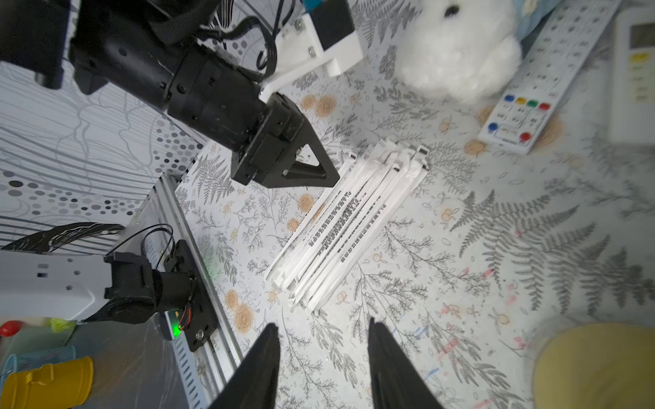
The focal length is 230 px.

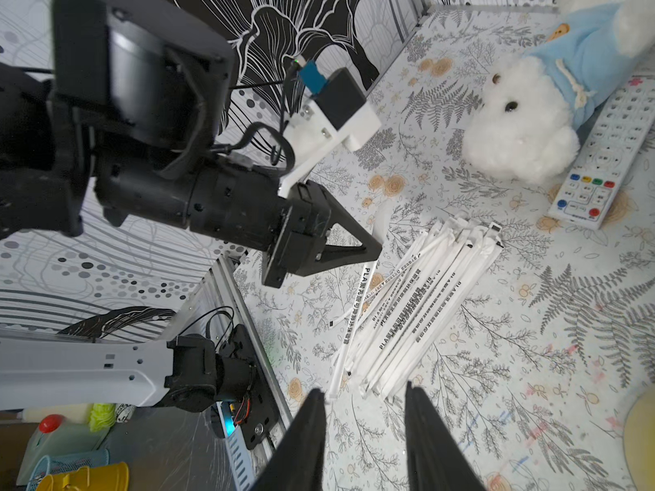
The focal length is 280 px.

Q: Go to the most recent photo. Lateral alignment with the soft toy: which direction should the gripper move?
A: right
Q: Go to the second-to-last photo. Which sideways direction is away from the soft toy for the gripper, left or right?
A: left
